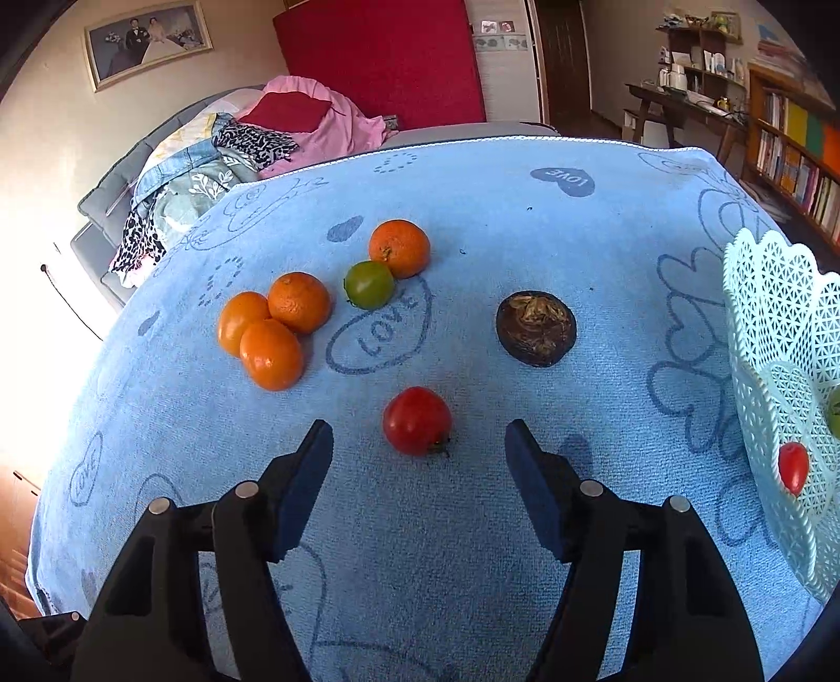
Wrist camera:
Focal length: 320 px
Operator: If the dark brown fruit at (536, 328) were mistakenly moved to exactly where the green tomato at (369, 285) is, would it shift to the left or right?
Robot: left
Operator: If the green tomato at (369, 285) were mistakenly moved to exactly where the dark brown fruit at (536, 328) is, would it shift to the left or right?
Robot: right
